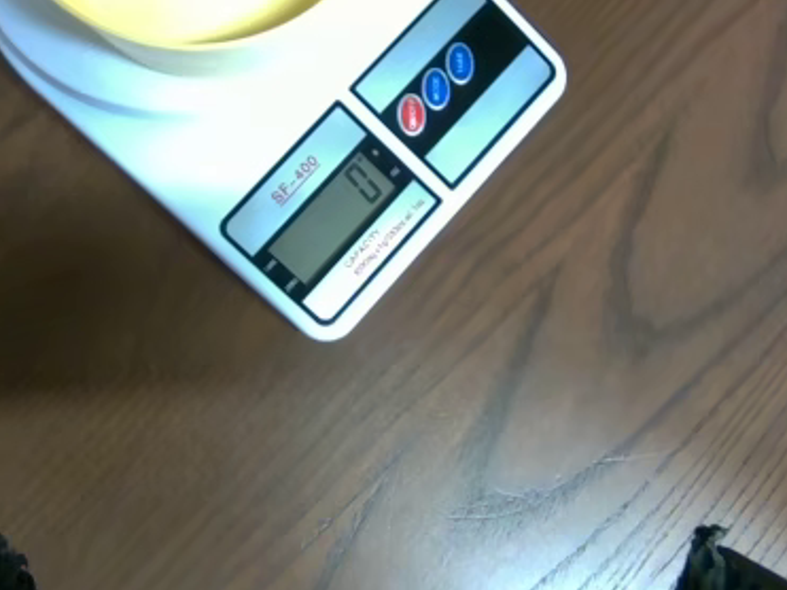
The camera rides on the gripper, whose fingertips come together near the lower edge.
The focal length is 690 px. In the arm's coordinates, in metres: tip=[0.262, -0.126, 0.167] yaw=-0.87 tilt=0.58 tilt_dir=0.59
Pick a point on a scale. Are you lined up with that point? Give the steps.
Scale: at (317, 155)
Going straight down, the gripper lands at: (322, 481)
Offset right in the picture ≈ -0.005 m
Offset up in the picture ≈ 0.122 m
Picture right, in the arm's axes = (cos(yaw), sin(yaw)) = (cos(-0.87), sin(-0.87)) = (0.645, -0.764)
Picture up, in the arm's axes = (-sin(yaw), cos(yaw)) = (0.764, 0.645)
Move = offset right × picture right + offset up × picture up = -0.005 × (0.645, -0.764) + 0.122 × (0.764, 0.645) = (0.090, 0.083) m
Goal = tip + move = (0.262, -0.126) + (0.090, 0.083) = (0.352, -0.043) m
Distance to move = √(0.090² + 0.083²) = 0.122 m
Lined up (within 0.02 m)? 0.122 ≥ 0.02, so no
